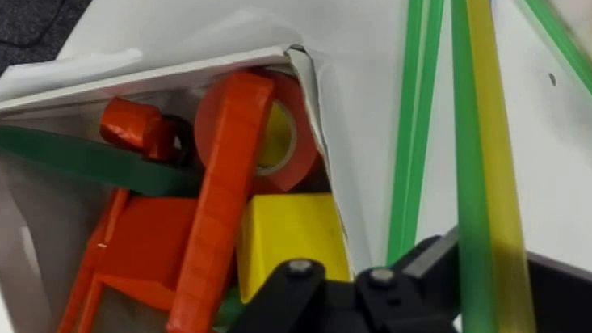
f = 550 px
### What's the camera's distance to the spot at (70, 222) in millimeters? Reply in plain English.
I'd say 358 mm.

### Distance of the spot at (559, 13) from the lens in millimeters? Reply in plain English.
Roughly 303 mm.

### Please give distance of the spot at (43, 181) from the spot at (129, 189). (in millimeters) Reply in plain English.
Roughly 62 mm.

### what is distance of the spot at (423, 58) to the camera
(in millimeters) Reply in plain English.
About 326 mm.

